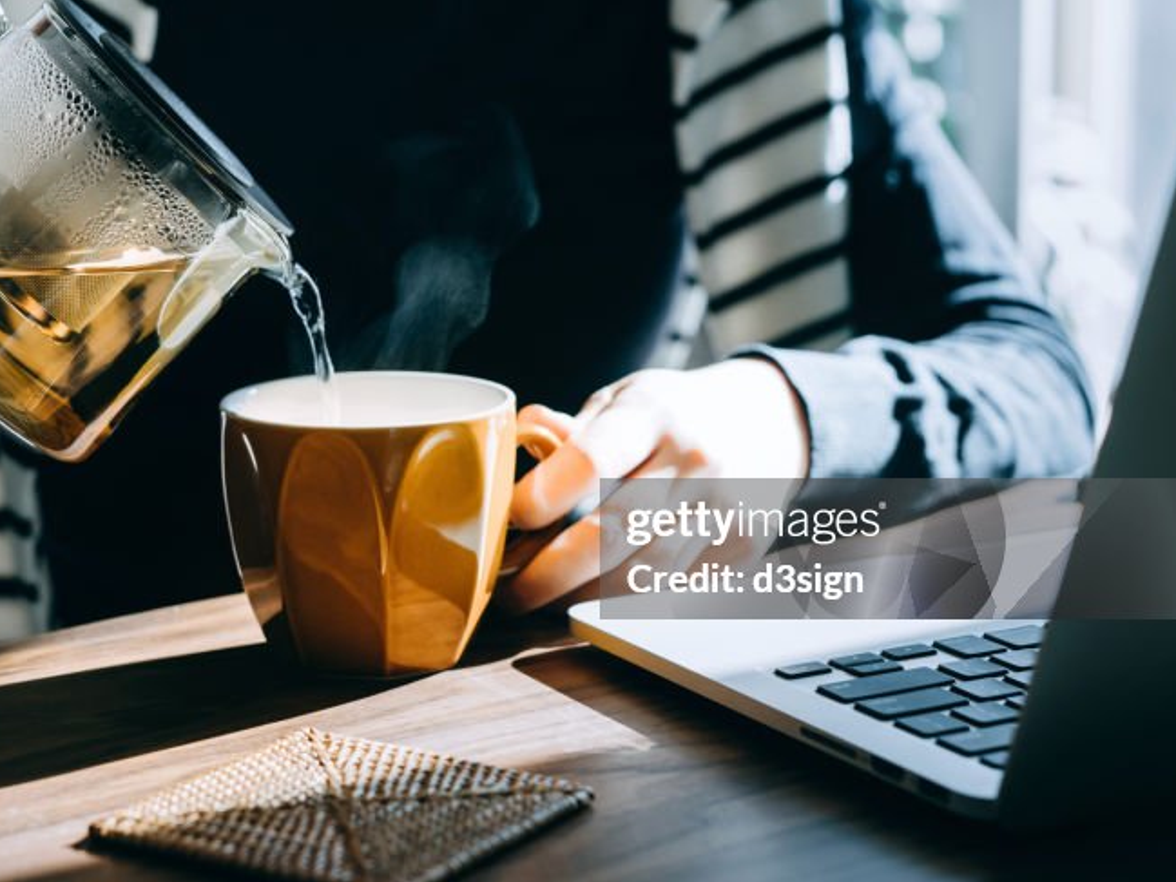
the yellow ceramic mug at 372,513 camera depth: 32.2 inches
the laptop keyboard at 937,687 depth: 30.9 inches
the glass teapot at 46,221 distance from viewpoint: 32.3 inches
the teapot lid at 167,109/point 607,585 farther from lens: point 607,585
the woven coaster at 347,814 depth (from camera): 28.2 inches
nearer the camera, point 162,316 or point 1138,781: point 1138,781
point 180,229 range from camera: 32.2 inches
